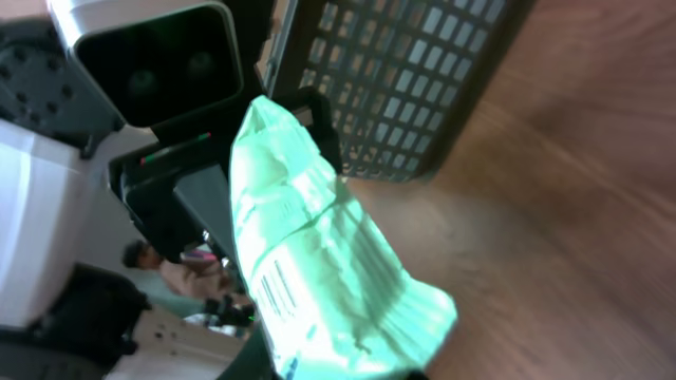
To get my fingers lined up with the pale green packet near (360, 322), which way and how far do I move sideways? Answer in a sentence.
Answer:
The lateral shift required before the jaws line up with the pale green packet near (360, 322) is 0.5 centimetres right.
